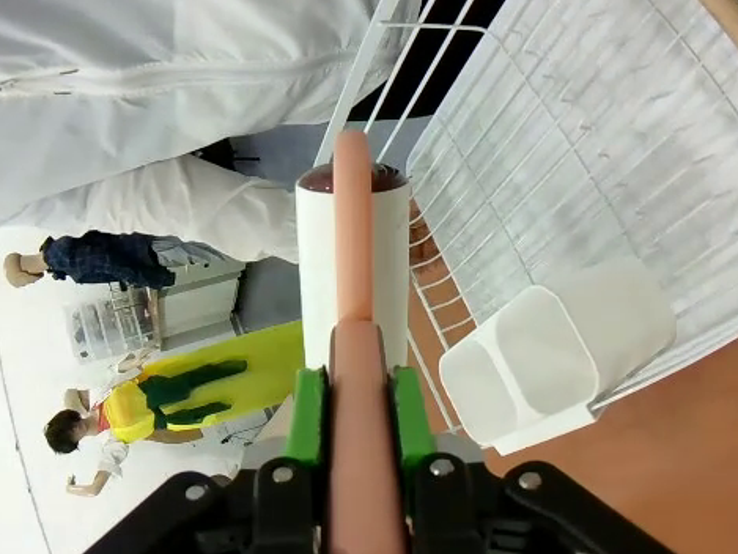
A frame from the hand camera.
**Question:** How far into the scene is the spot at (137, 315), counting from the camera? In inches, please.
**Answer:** 214.4

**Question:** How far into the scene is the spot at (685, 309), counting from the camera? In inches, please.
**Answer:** 14.8

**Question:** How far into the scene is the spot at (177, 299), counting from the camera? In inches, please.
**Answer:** 214.9

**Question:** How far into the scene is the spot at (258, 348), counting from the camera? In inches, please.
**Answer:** 117.1

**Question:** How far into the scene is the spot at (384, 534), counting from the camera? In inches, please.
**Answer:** 4.1

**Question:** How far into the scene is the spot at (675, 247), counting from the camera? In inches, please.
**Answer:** 14.7

